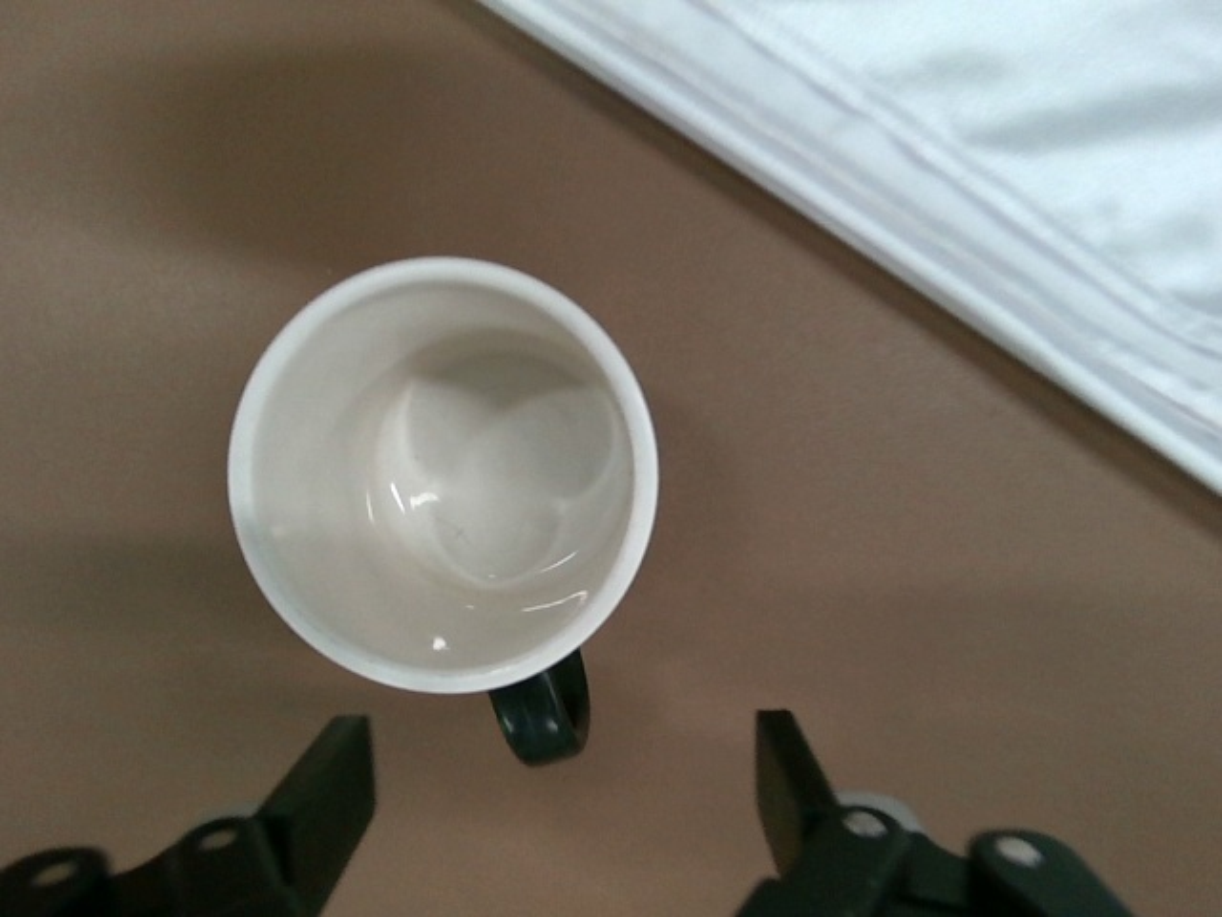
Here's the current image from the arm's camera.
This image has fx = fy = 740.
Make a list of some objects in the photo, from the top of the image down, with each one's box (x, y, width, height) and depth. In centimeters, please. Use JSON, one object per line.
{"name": "white cloth", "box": [485, 0, 737, 493], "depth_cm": 23.6}
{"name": "white mug", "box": [229, 258, 430, 504], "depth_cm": 22.5}

